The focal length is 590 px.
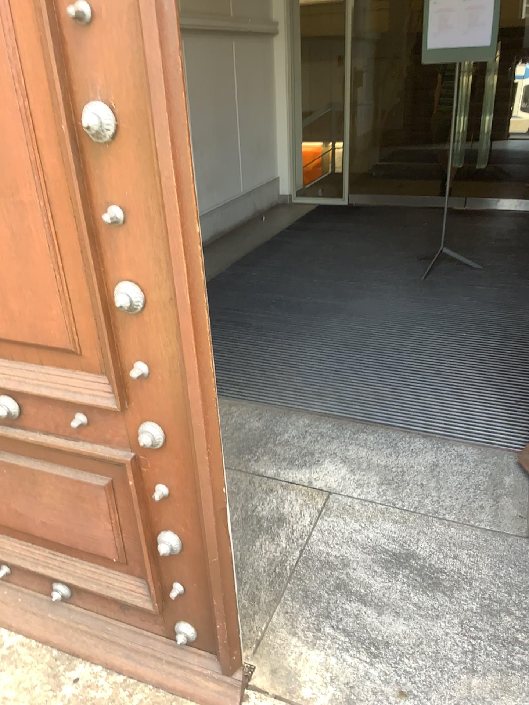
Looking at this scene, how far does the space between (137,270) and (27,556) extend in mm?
1025

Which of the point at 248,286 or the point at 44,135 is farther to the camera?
the point at 248,286

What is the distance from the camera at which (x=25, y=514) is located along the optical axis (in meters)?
1.57

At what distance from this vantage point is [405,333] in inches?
137

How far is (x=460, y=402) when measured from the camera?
8.96 feet

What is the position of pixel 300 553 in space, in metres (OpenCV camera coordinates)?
(0.12, 0.68, 1.91)

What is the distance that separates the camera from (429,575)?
5.94ft

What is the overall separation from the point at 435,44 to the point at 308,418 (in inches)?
106

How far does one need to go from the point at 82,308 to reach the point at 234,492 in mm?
1236

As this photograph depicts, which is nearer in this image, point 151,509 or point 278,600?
point 151,509

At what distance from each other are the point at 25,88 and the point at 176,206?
0.36 m

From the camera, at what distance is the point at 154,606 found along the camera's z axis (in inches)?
59.2

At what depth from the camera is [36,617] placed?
165cm

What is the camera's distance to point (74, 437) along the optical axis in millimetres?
1347

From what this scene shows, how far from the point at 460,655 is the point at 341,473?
820mm

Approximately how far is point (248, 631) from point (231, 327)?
2217mm

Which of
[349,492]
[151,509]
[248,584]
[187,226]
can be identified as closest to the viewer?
[187,226]

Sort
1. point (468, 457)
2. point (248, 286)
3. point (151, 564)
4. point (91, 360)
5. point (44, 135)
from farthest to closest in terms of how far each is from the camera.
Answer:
point (248, 286)
point (468, 457)
point (151, 564)
point (91, 360)
point (44, 135)

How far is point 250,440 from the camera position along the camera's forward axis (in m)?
2.51

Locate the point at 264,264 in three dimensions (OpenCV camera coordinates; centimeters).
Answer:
(1, -65, 472)

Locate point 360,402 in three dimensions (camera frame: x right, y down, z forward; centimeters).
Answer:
(46, 27, 278)

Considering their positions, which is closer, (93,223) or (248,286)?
(93,223)

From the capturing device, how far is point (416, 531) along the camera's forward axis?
1982mm
